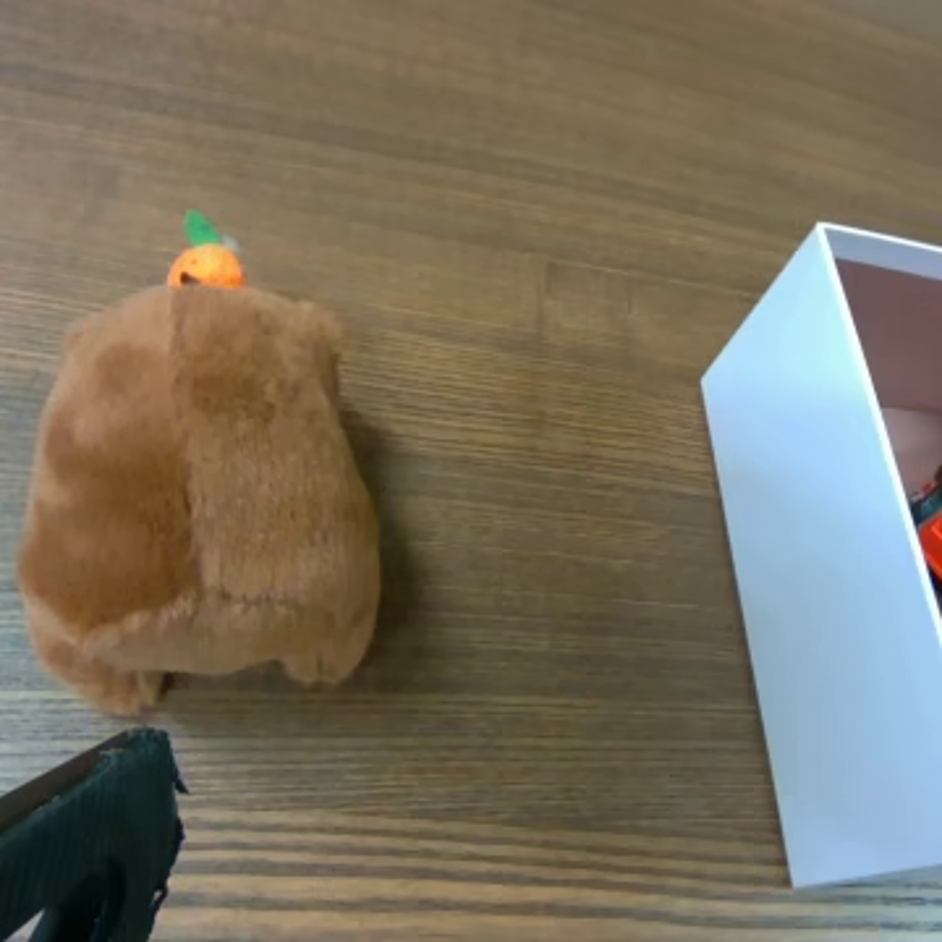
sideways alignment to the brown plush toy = 80 mm to the left
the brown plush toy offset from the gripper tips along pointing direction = 82 mm
